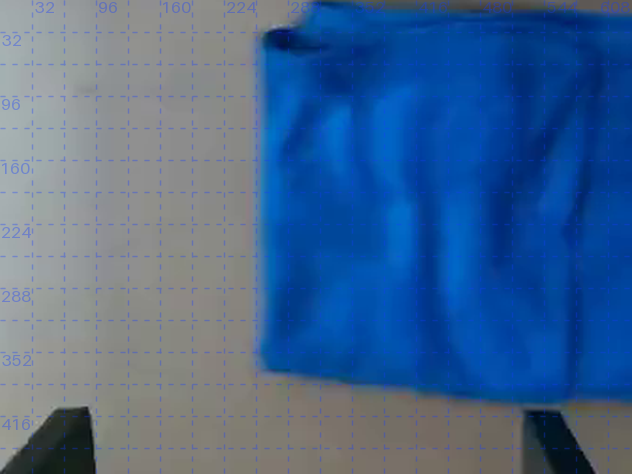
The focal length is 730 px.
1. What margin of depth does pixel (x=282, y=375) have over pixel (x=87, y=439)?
The depth of pixel (x=282, y=375) exceeds that of pixel (x=87, y=439) by 6.1 inches.
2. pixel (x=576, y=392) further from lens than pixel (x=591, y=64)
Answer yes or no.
yes
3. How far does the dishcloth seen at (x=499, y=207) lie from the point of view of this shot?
The z-distance from the camera to the dishcloth seen at (x=499, y=207) is 10.0 inches.
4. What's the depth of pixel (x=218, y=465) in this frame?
Along the camera's viewing axis, pixel (x=218, y=465) is 12.5 inches out.
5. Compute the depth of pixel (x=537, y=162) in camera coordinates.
Measured from the camera, pixel (x=537, y=162) is 9.7 inches away.
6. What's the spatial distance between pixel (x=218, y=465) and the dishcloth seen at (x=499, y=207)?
The real-world distance between pixel (x=218, y=465) and the dishcloth seen at (x=499, y=207) is approximately 6.4 inches.
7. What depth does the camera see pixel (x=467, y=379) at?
Looking through the camera, pixel (x=467, y=379) is about 10.9 inches away.
